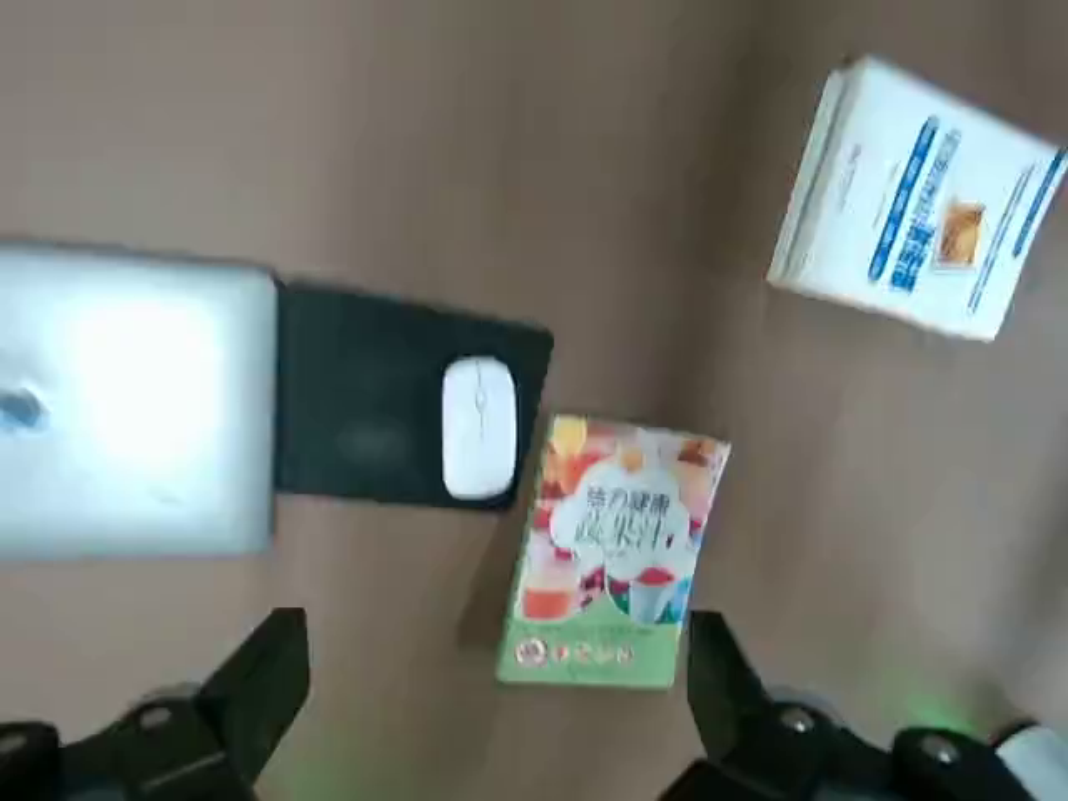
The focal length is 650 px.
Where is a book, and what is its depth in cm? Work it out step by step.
Pixel: (614, 551)
Edge pixels: (585, 685), (641, 426)
Apparent size = sqrt((641 - 585)^2 + (685 - 426)^2) = 265 px
True size: about 24.5 cm
Depth = focal length * true size / apparent size = 650 * 24.5 / 265 = 60.1 cm
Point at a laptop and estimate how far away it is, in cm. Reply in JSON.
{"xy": [134, 401], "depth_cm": 42.4}
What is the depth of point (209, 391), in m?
0.436
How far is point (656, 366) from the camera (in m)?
0.553
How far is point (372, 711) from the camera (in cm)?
57.0
